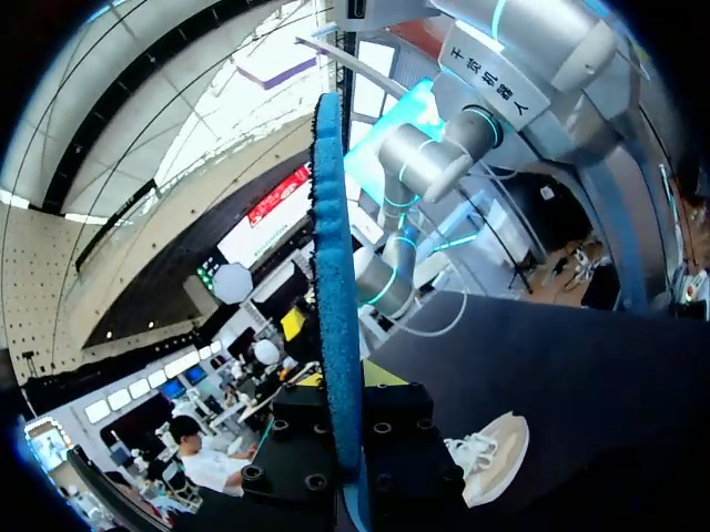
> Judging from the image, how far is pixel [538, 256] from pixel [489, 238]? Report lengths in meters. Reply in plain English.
Around 0.50 m.
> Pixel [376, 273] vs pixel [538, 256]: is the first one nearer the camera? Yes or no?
yes
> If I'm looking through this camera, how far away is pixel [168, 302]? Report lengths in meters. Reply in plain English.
Roughly 6.01 m from the viewpoint.
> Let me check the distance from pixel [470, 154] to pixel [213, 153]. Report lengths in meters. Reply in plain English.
About 5.61 m apart.
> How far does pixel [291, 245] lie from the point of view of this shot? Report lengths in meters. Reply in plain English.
I'd estimate 6.99 m.
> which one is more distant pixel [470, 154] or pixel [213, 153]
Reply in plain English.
Pixel [213, 153].
